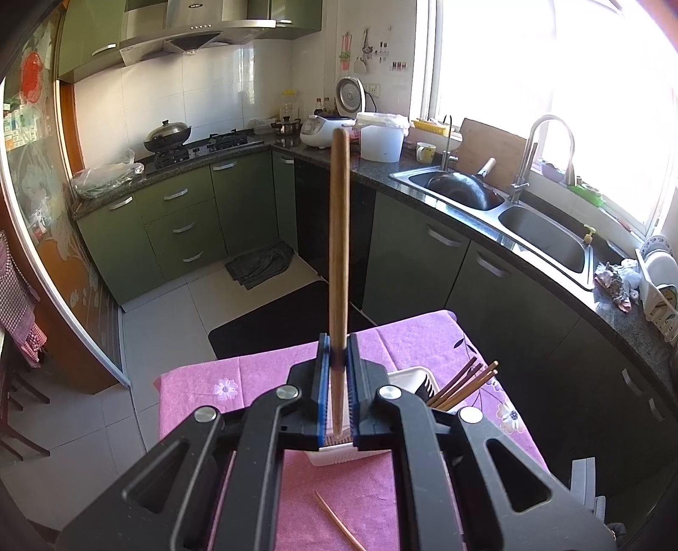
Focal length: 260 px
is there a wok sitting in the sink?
Yes, there's a dark wok in the sink.
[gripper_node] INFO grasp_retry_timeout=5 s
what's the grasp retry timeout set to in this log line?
The grasp retry timeout is 5 s.
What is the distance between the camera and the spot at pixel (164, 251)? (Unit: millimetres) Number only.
1352
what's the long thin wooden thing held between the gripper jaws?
A wooden chopstick
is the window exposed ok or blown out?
It's blown out to nearly pure white by the bright daylight.
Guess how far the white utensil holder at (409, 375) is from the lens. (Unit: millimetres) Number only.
253
